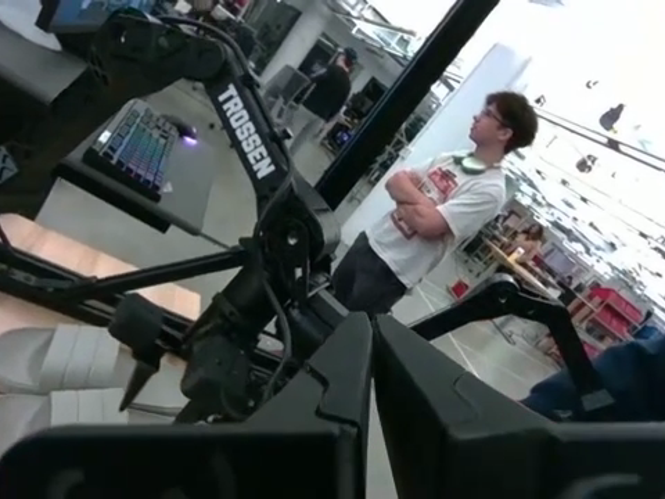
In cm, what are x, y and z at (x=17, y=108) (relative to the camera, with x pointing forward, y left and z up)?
(77.7, 55.2, 24.6)

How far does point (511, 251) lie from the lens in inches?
176.02

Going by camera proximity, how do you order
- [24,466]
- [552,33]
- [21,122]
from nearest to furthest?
[24,466]
[21,122]
[552,33]

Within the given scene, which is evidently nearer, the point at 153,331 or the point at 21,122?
the point at 153,331

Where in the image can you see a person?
(445, 208)

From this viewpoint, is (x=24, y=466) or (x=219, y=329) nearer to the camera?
(x=24, y=466)

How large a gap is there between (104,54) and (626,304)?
471.2 centimetres

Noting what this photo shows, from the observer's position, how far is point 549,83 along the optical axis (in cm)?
391.5

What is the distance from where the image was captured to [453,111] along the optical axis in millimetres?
3664

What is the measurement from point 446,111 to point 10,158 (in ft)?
11.690

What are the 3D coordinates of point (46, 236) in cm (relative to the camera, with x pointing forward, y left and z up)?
(70.8, 45.7, 2.1)

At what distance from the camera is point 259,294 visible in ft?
1.370

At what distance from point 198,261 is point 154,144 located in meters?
0.568

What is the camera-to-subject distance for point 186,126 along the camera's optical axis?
1.375 m

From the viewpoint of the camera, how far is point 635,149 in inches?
151.02

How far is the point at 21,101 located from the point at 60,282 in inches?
14.78

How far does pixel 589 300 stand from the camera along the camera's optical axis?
4.209 m

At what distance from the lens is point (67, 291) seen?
0.611 metres
